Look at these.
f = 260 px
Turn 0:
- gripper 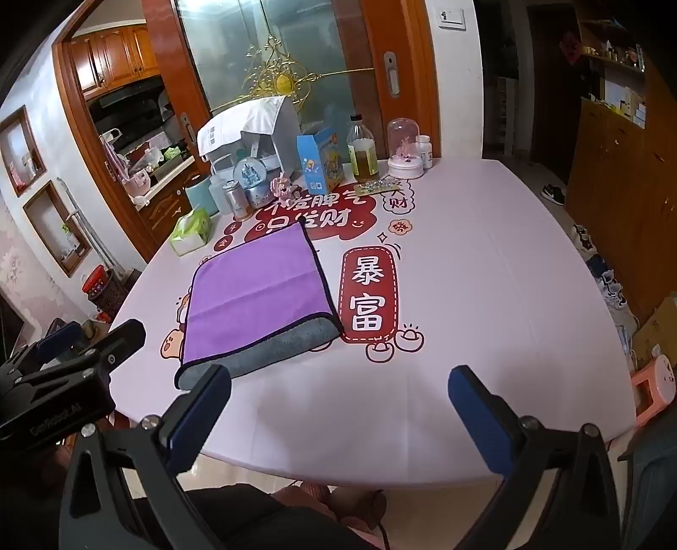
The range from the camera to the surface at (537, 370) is 0.273 metres.
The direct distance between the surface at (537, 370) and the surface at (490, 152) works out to 3.206 metres.
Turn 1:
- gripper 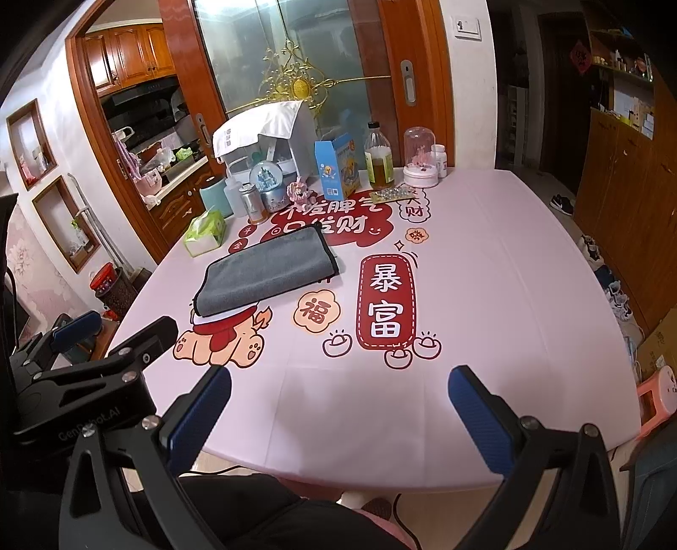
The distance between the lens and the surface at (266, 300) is 0.476 metres.
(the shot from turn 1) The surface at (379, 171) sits 0.652 metres from the camera.
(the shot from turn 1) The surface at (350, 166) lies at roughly 0.672 metres from the camera.
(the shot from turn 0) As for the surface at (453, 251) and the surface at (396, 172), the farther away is the surface at (396, 172).
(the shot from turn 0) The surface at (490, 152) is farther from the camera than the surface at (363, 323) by 2.039 metres.
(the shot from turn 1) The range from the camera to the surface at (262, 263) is 0.544 metres.
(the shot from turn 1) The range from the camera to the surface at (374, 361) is 0.353 metres.
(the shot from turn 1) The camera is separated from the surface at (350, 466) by 0.259 metres.
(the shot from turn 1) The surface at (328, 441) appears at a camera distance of 0.287 metres.
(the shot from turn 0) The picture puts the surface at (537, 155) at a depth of 2.208 metres.
